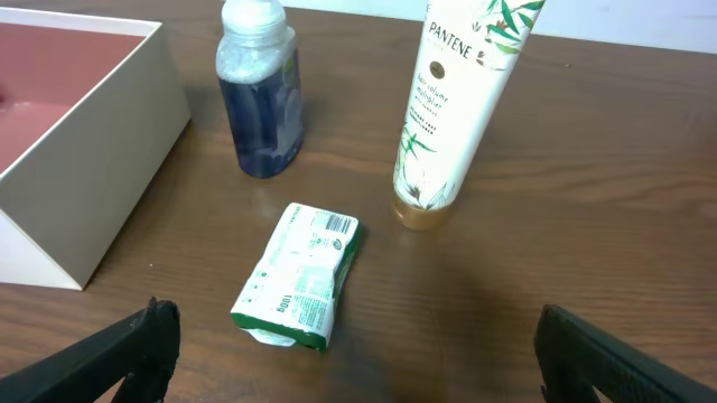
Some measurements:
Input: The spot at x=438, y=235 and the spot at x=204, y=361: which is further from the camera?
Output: the spot at x=438, y=235
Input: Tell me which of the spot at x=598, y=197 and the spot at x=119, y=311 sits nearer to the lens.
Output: the spot at x=119, y=311
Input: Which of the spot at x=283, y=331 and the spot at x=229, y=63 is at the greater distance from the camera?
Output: the spot at x=229, y=63
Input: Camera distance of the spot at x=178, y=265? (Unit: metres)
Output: 0.245 m
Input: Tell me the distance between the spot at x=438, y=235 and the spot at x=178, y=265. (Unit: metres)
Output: 0.186 m
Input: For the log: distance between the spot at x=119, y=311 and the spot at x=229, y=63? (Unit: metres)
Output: 0.171 m
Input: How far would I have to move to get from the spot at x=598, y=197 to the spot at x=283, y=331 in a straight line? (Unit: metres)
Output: 0.284 m
